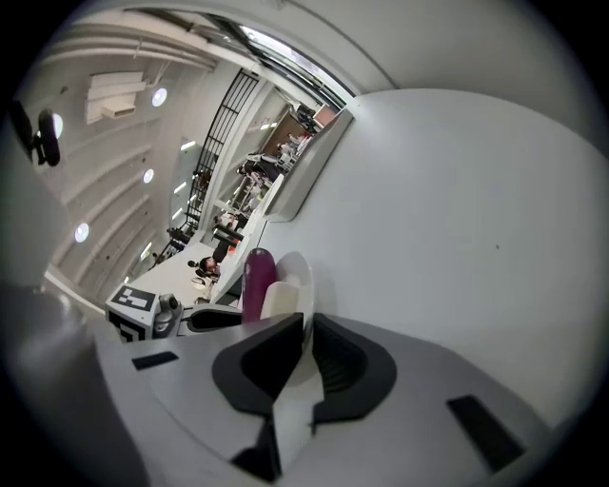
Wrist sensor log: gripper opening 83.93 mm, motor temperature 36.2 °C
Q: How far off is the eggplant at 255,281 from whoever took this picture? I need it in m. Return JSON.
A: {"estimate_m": 0.16}
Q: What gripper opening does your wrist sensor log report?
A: 83.93 mm
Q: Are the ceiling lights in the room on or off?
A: The ceiling lights are on.
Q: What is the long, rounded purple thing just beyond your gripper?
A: It looks like an eggplant.
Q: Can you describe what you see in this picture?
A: My gripper's black-tipped fingers are in front of a white surface, with a purple eggplant-like item and a pale object beside it, and a large, bright room with people and ceiling lights in the background.
